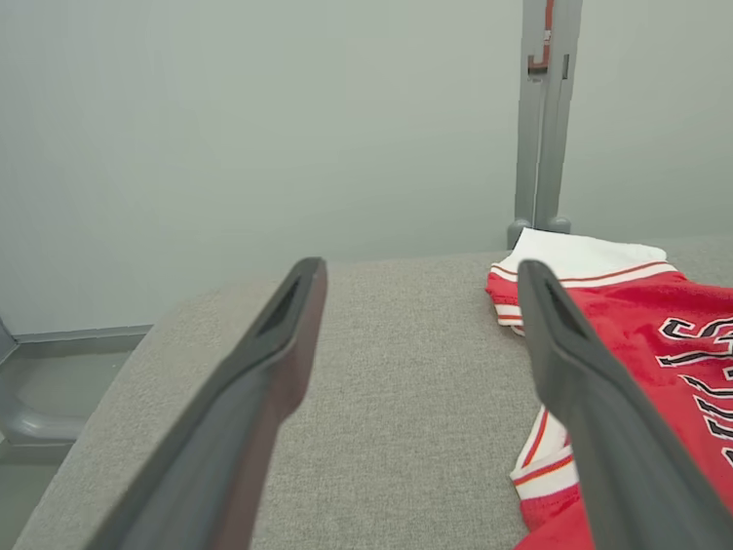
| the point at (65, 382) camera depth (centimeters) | 94.7 |
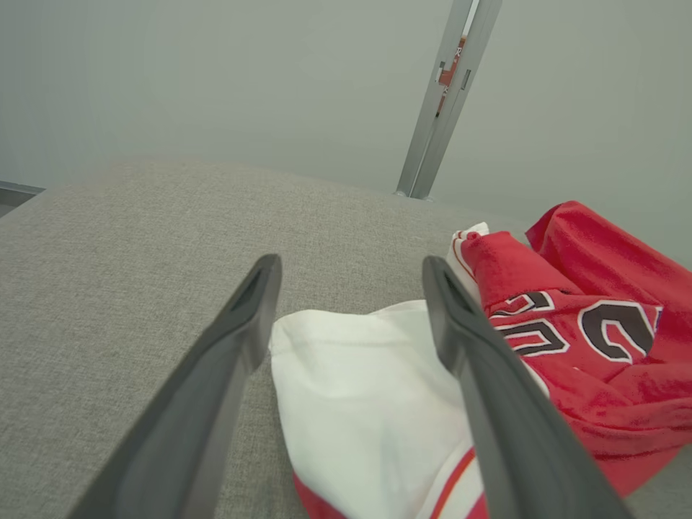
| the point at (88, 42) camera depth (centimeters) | 60.7 |
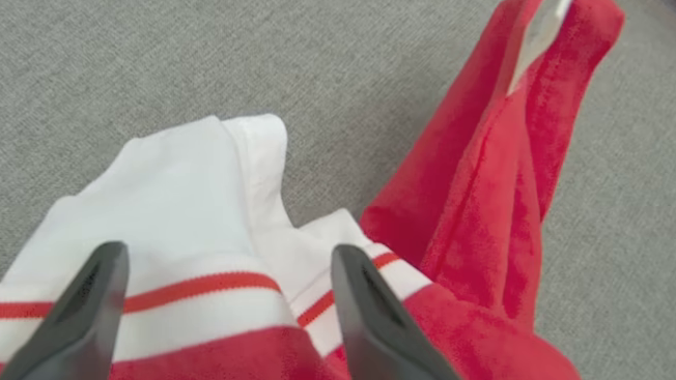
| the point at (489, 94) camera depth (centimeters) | 17.5 |
